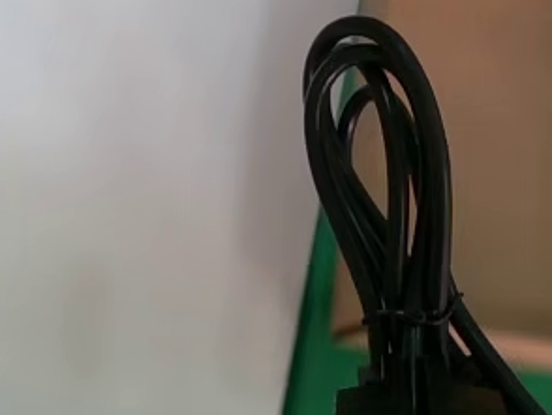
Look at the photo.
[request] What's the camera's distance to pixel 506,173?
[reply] Maybe 37.8 cm.
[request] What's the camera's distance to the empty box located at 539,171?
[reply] Maybe 38.4 cm.
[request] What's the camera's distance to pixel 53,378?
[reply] Maybe 31.9 cm.
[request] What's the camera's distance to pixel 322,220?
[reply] Maybe 35.7 cm.
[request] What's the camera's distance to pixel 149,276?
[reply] Maybe 33.7 cm.
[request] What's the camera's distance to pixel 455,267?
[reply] Maybe 35.7 cm.
